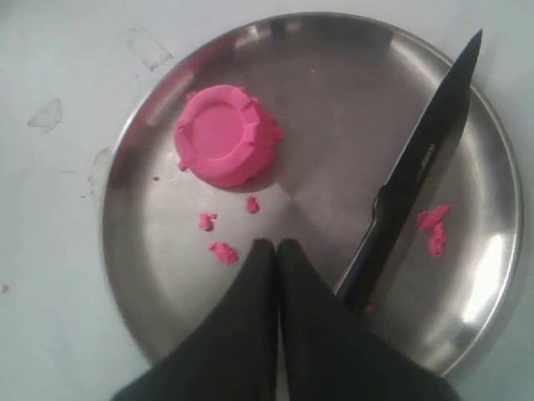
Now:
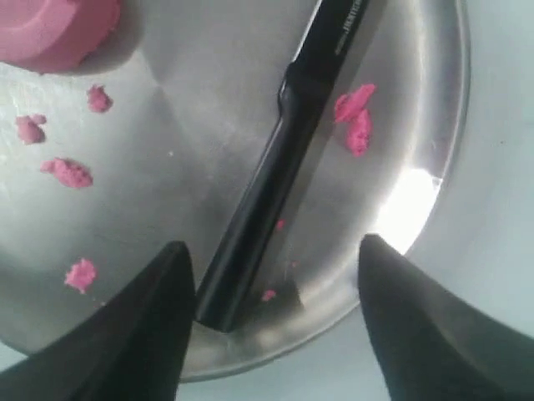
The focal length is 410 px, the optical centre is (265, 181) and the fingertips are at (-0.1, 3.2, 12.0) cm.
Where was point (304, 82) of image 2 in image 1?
[393, 197]
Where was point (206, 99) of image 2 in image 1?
[320, 209]
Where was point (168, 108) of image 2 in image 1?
[297, 213]
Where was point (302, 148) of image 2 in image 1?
[390, 244]
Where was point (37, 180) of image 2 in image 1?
[203, 255]
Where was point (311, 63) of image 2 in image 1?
[398, 185]
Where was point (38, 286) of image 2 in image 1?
[184, 332]
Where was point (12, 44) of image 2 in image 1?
[212, 168]
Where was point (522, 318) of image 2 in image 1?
out of view
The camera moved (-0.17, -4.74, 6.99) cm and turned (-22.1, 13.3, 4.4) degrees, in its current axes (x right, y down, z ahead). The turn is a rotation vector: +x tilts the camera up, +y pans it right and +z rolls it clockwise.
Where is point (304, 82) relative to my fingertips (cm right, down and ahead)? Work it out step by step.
In image 1: (393, 197)
Lens distortion: small
Without the rotation = (393, 197) rotated by (22.1, -13.3, -4.4) degrees = (292, 29)
Disparity in y = 29 - 82 = -53 px
Pixels from centre = 29 - 181 = -152 px
Depth = (focal length * move down - pixels from centre * move ahead) / disparity = (410 * (-4.74) - (-152) * 6.99) / (-53) = (-1943.4 - (-1062.48)) / (-53) = -880.92 / (-53) = 16.6 cm
Right of the camera = (x - centre x) * depth / focal length = (304 - 265) * 16.6 / 410 = 1.6 cm
Down from the camera = (y - centre y) * depth / focal length = (82 - 181) * 16.6 / 410 = -4.0 cm
From the fingertips = (right, down, depth) - fingertips = (1.6, -4.0, 16.6) - (-0.1, 3.2, 12.0) = (1.7, -7.2, 4.6) cm
Between the fingers? no
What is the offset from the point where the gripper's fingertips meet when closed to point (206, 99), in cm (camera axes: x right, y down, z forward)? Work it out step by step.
In image 1: (320, 209)
Lens distortion: small
Without the rotation = (320, 209) rotated by (22.1, -13.3, -4.4) degrees = (219, 45)
Disparity in y = 45 - 99 = -54 px
Pixels from centre = 45 - 181 = -136 px
Depth = (focal length * move down - pixels from centre * move ahead) / disparity = (410 * (-4.74) - (-136) * 6.99) / (-54) = (-1943.4 - (-950.64)) / (-54) = -992.76 / (-54) = 18.4 cm
Right of the camera = (x - centre x) * depth / focal length = (206 - 265) * 18.4 / 410 = -2.6 cm
Down from the camera = (y - centre y) * depth / focal length = (99 - 181) * 18.4 / 410 = -3.7 cm
From the fingertips = (right, down, depth) - fingertips = (-2.6, -3.7, 18.4) - (-0.1, 3.2, 12.0) = (-2.5, -6.9, 6.4) cm
Between the fingers? no
